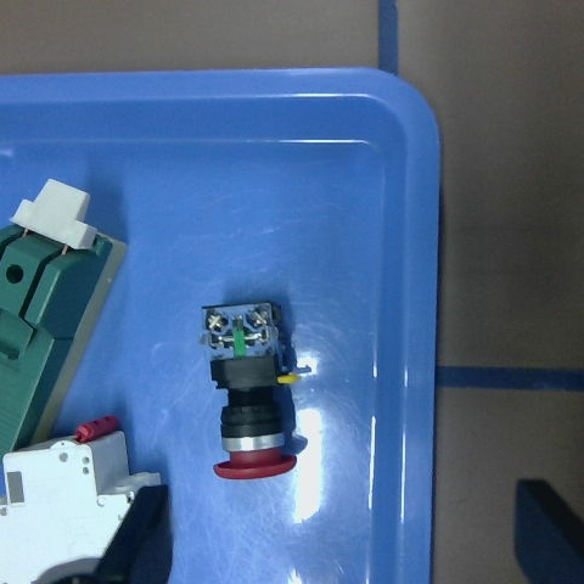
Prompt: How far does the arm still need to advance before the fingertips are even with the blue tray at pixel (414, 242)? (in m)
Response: 0.097 m

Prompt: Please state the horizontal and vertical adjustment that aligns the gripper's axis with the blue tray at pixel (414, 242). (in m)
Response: 0.040 m right, then 0.070 m up

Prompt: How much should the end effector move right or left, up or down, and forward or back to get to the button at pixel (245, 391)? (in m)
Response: 0.036 m left, then 0.001 m up, then 0.100 m forward

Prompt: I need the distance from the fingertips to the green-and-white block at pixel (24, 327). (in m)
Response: 0.182 m

